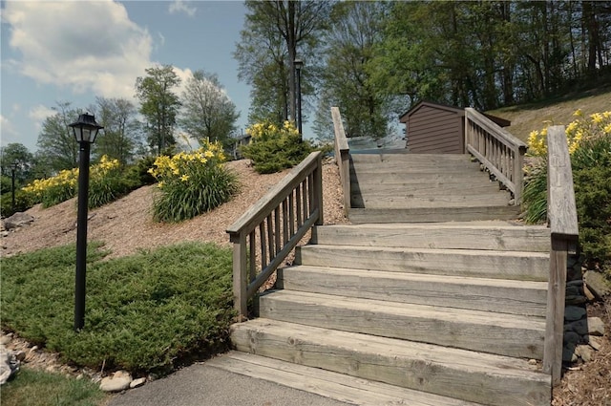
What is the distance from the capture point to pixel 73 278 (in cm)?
420

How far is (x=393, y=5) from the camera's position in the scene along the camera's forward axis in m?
27.2

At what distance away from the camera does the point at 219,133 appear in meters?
35.2

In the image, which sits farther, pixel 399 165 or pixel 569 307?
pixel 399 165

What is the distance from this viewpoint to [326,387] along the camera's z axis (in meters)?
2.43

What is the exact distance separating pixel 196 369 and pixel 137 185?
799 cm

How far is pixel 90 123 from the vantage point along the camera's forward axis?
3.06 meters

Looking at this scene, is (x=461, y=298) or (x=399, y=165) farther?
(x=399, y=165)

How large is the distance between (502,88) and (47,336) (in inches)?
1121

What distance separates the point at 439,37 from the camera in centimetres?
2317

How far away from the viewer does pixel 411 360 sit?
2.34 meters

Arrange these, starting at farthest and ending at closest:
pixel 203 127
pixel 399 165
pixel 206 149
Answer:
pixel 203 127, pixel 206 149, pixel 399 165

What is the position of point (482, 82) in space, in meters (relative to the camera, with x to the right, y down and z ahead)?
(11.94, -8.11, 25.44)

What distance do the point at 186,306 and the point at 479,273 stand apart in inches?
94.9

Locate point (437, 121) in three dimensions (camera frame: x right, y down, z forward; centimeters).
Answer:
(440, -270, 1256)

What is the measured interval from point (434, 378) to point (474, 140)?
494cm

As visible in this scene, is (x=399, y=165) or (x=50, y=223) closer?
(x=399, y=165)

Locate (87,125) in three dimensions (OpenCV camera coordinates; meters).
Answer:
(-1.76, -0.62, 3.04)

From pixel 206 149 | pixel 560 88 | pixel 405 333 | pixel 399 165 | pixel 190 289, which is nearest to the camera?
pixel 405 333

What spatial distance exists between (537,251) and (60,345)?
3831 millimetres

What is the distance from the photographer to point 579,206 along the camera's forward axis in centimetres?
312

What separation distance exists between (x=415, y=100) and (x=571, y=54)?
911 centimetres

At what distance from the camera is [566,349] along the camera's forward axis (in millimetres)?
2426
